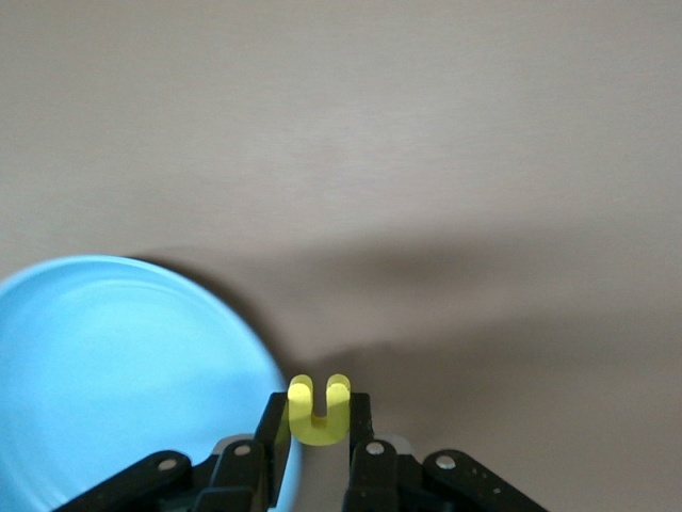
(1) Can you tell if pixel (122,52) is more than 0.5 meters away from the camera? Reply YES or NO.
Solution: NO
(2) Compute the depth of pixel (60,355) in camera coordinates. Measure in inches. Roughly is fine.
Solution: 9
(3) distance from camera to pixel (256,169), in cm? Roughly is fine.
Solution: 22
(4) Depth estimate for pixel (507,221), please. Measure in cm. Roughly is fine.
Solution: 21
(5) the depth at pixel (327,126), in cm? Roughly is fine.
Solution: 21
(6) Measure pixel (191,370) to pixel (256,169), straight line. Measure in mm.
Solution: 117
